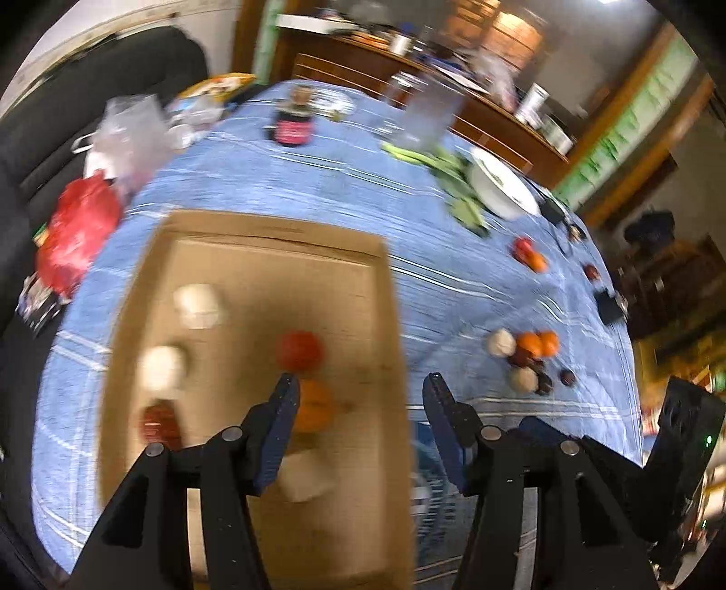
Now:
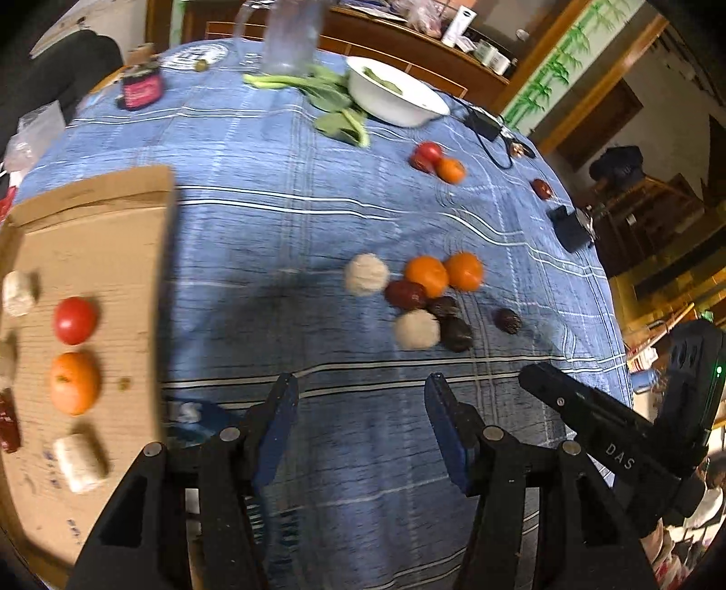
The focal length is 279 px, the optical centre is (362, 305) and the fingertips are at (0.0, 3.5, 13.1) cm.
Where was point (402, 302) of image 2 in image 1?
[518, 362]
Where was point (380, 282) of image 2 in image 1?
[510, 349]
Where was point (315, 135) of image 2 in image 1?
[454, 222]
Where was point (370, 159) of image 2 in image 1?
[492, 250]
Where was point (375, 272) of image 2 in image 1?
[508, 342]
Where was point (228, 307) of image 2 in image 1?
[426, 356]
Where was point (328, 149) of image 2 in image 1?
[466, 238]
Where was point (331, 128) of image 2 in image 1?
[466, 219]
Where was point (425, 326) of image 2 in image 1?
[529, 378]
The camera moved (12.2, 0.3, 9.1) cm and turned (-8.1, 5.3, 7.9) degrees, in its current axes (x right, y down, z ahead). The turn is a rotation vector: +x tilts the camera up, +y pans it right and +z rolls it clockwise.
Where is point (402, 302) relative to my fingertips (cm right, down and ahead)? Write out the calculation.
Match in image 1: (518, 362)
Lens distortion: too large to triangulate
Depth by eye ≈ 19.0 cm
Right of the camera = (x − centre x) × depth ÷ focal length = (402 − 362) × 19.0 ÷ 279 = 2.7 cm
Down from the camera = (y − centre y) × depth ÷ focal length = (302 − 305) × 19.0 ÷ 279 = -0.2 cm
From the fingertips = (right, down, depth) − fingertips = (2.7, -0.2, 19.0) − (0.0, 3.5, 13.1) = (2.7, -3.7, 5.9) cm
Between the fingers? no
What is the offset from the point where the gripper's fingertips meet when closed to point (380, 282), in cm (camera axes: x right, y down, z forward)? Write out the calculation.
Match in image 1: (510, 349)
Lens distortion: too large to triangulate
Depth by eye ≈ 18.6 cm
Right of the camera = (x − centre x) × depth ÷ focal length = (380 − 362) × 18.6 ÷ 279 = 1.2 cm
Down from the camera = (y − centre y) × depth ÷ focal length = (282 − 305) × 18.6 ÷ 279 = -1.5 cm
From the fingertips = (right, down, depth) − fingertips = (1.2, -1.5, 18.6) − (0.0, 3.5, 13.1) = (1.2, -5.0, 5.5) cm
Between the fingers? no
